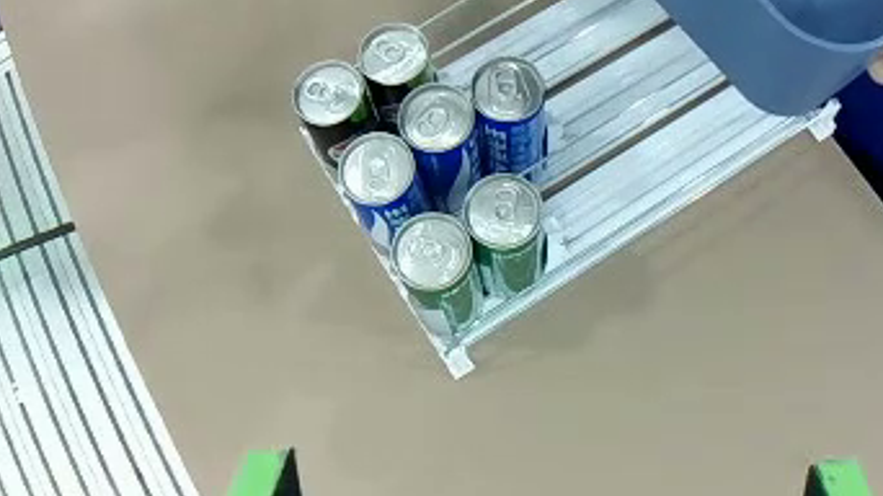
the green can seen at (504, 207)_width: 0.04 m
